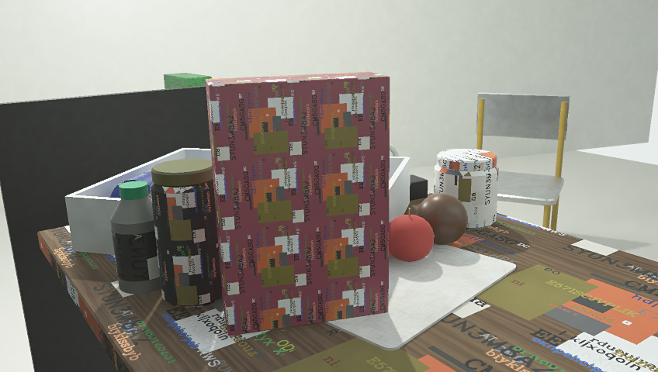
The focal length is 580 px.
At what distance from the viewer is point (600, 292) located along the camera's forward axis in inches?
24.54

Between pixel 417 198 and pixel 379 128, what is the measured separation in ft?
1.466

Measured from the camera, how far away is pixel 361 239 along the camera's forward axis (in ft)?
1.824

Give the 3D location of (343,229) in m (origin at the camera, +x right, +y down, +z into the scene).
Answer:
(0.014, 0.041, 0.548)

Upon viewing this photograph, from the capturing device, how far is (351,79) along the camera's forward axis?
0.512 metres

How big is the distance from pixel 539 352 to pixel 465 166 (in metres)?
0.324

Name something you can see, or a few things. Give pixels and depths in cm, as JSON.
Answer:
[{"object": "jar", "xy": [186, 232], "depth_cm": 58.1}, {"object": "box", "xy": [301, 197], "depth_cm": 52.9}, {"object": "ball", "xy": [444, 217], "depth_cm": 72.1}]

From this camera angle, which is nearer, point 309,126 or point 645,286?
point 309,126

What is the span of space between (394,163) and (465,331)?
0.404 m

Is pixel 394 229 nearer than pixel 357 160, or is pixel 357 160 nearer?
pixel 357 160

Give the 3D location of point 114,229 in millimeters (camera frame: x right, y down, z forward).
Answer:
(-233, 48, 631)

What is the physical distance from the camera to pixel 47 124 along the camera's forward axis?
43.55 inches

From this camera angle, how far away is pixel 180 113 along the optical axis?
125.3cm

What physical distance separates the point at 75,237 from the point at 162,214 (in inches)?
9.67

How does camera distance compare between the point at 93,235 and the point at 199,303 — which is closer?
the point at 199,303

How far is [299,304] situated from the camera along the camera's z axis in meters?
0.557

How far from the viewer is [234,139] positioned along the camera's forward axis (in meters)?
0.500

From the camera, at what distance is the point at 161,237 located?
590 millimetres
